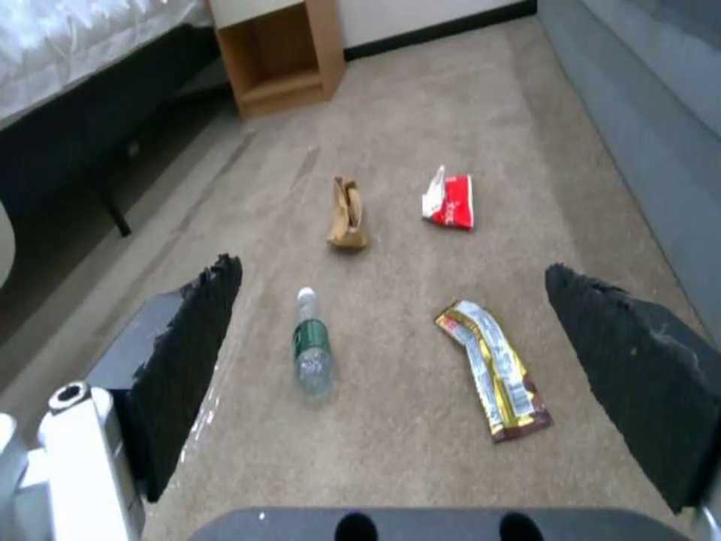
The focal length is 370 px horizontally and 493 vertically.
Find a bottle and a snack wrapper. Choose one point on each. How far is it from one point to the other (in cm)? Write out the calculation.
Bottle: at (312, 353), depth ≈ 53.4 cm
Snack wrapper: at (494, 370), depth ≈ 48.7 cm
Gap in the image plane ≈ 25.0 cm
Depth gap = 53.4 - 48.7 = 4.7 cm
Straight-line distance = sqrt(gap in the image plane^2 + depth gap^2) = sqrt(25.0^2 + 4.7^2) = 25.4 cm
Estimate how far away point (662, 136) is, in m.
0.536
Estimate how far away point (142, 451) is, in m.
0.072
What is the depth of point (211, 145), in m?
1.454
